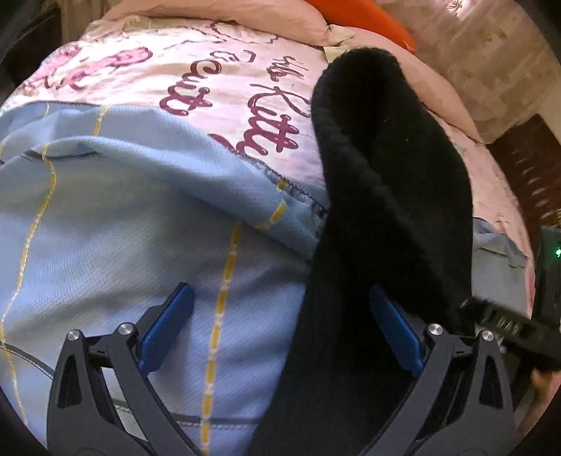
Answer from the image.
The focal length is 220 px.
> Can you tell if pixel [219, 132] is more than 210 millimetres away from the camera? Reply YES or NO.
NO
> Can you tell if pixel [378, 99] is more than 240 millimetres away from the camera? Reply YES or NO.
NO
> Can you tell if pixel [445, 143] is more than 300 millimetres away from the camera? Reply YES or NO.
NO
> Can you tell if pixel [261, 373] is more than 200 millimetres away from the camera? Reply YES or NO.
NO
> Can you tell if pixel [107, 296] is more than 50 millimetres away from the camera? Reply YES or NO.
YES
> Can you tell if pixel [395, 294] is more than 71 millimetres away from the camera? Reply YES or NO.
YES
